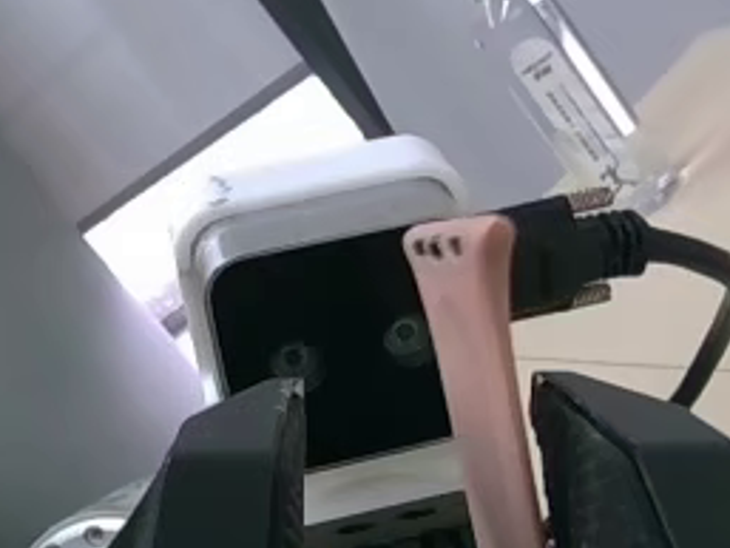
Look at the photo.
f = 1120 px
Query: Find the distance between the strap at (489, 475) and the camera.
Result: 9.2cm
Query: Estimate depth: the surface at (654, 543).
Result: 6.9cm
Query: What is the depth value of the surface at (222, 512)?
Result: 7.0cm
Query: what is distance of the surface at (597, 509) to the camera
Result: 8.1cm
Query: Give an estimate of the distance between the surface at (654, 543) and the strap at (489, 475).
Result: 2.4cm
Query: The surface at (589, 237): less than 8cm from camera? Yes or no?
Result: No
